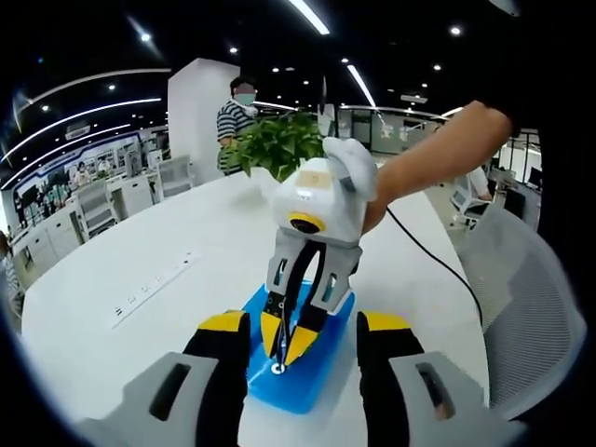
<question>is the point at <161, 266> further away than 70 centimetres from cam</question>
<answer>No.</answer>
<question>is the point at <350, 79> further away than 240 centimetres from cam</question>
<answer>Yes.</answer>
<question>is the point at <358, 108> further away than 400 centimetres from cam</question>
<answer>Yes.</answer>
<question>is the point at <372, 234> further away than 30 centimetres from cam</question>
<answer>Yes.</answer>
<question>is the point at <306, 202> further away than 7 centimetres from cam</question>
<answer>Yes.</answer>
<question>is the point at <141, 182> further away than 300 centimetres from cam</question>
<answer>No.</answer>
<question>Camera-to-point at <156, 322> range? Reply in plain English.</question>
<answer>The point at <156, 322> has a depth from the camera of 22.6 centimetres.</answer>
